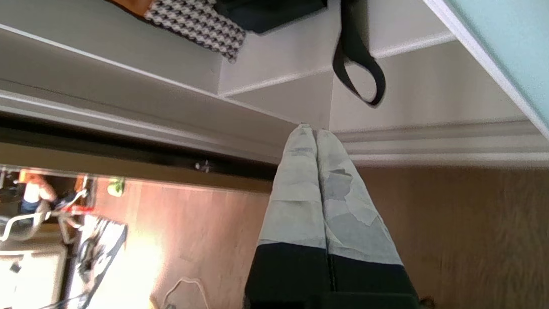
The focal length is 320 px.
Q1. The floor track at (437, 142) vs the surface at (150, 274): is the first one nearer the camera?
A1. yes

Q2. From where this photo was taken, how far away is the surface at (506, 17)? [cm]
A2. 20.9 cm

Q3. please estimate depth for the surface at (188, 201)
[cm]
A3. 192.1 cm

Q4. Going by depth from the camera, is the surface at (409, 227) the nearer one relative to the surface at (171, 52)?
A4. no

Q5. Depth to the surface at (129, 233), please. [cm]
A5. 246.5 cm

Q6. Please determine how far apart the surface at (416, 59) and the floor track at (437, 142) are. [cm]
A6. 25.8 cm

